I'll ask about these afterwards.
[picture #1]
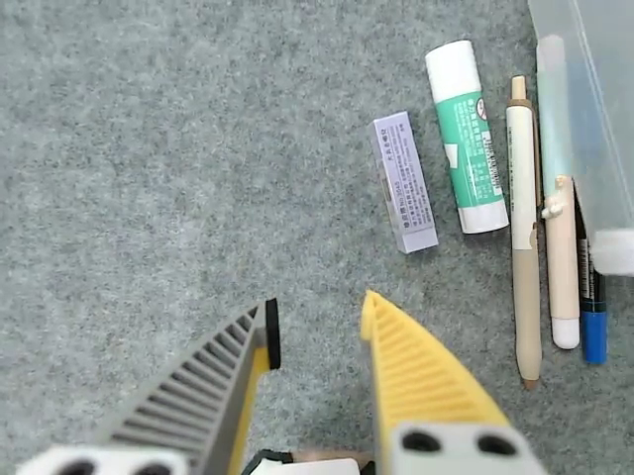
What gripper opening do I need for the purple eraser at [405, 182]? Roughly 17 millimetres
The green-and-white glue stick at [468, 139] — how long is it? Roughly 80 millimetres
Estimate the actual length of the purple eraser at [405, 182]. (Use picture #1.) Roughly 58 millimetres
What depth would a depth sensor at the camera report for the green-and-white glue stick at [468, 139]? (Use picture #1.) Roughly 188 millimetres
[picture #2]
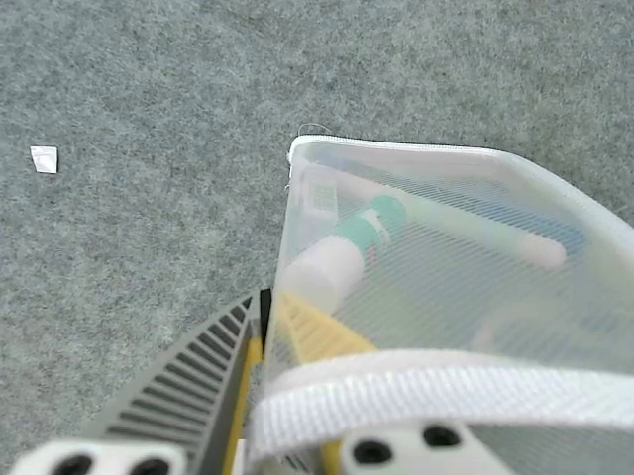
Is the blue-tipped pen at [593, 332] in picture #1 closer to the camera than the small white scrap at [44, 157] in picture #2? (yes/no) Yes
